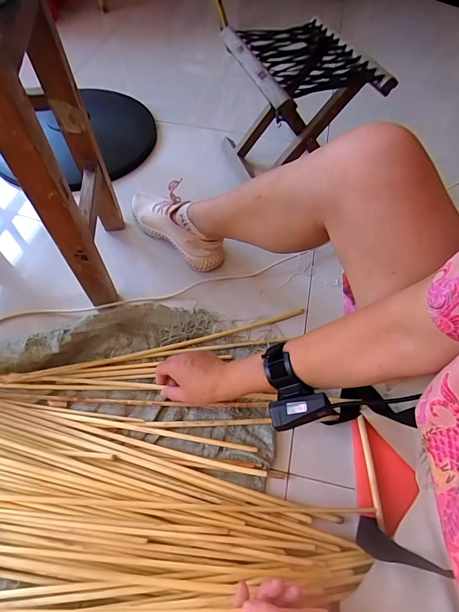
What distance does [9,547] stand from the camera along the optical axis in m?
0.404

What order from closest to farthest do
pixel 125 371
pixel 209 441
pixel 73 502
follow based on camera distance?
pixel 73 502 → pixel 209 441 → pixel 125 371

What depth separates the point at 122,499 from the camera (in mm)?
446

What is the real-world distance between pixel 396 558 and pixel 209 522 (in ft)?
0.710

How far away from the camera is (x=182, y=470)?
0.490m

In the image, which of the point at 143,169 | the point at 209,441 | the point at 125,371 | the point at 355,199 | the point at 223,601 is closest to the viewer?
the point at 355,199

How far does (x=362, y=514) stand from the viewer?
18.18 inches

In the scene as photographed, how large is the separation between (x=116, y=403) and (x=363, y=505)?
384 millimetres

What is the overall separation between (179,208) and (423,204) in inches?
17.09

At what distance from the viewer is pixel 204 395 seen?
46.6 centimetres

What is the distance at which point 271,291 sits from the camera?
685 mm

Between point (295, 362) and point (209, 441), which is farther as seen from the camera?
point (209, 441)

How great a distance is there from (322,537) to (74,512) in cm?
31.7

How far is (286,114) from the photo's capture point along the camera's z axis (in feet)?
1.963

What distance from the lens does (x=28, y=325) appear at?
61.0cm

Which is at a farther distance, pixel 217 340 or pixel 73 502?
pixel 217 340

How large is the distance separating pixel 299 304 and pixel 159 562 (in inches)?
17.94

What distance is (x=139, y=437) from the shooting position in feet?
1.688

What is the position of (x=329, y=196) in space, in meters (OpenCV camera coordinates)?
(0.106, -0.116, 0.364)

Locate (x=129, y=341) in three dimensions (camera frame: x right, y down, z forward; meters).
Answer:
(-0.167, 0.060, 0.579)

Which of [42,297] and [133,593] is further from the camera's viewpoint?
[42,297]

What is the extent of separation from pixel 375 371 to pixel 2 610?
478mm

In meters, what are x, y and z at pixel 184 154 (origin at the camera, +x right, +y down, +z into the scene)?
(-0.117, -0.397, 0.903)
